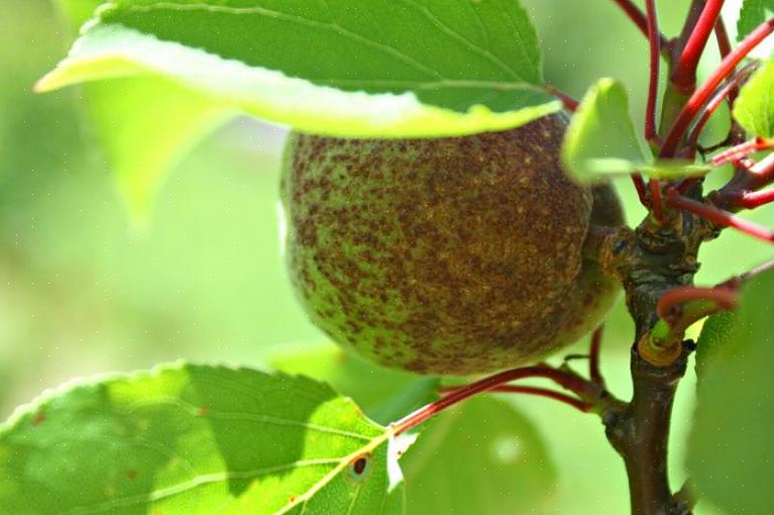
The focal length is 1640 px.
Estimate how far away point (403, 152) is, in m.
0.211
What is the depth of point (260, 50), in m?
0.185
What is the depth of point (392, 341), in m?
0.218
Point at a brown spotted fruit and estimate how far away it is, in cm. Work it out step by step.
Position in the image: (446, 245)
Endpoints: (289, 227), (613, 282)
Size in the image = sqrt((613 - 289)^2 + (282 - 227)^2) = 329 px
True size: about 4.3 cm
Depth = focal length * true size / size in the image = 1640 * 4.3 / 329 = 21.4 cm
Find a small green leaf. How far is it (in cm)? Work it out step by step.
Position in the image: (613, 140)
Endpoints: (573, 116), (700, 174)
Size in the image = sqrt((700 - 573)^2 + (174 - 116)^2) = 140 px
True size: about 1.5 cm
Depth = focal length * true size / size in the image = 1640 * 1.5 / 140 = 17.6 cm
